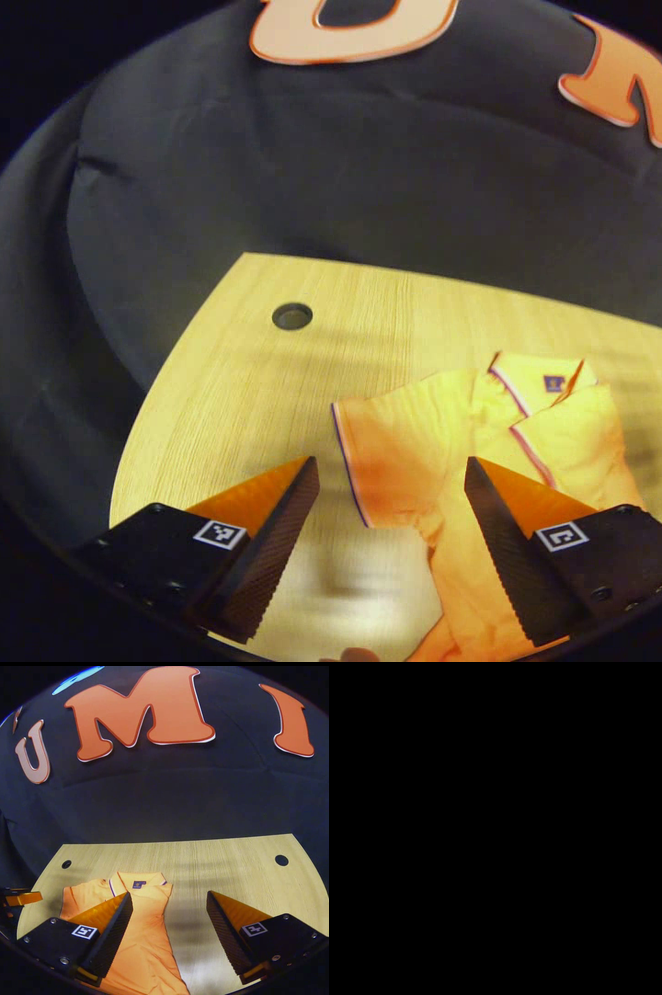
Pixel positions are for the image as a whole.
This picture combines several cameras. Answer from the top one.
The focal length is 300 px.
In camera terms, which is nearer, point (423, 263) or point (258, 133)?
point (258, 133)

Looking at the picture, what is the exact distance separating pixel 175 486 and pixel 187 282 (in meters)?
0.431

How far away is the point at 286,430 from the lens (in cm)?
30.3

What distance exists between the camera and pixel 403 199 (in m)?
0.381

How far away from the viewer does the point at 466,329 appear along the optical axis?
396 mm

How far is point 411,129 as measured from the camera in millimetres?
284

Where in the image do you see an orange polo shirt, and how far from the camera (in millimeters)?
(448, 442), 273 millimeters

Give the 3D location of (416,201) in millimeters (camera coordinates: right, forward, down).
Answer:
(115, 376, -217)

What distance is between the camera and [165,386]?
0.351 meters

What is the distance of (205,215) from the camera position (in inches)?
18.28

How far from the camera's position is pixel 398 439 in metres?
0.281

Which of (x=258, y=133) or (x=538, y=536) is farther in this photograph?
(x=258, y=133)

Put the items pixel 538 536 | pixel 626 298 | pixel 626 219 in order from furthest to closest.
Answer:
pixel 626 298 > pixel 626 219 > pixel 538 536

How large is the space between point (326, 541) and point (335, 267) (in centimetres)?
46.2

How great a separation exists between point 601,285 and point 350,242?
18.87 inches

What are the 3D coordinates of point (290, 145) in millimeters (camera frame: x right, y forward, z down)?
(-78, 352, -308)

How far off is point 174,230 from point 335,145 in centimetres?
32.2

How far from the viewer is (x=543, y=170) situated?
26.7 centimetres
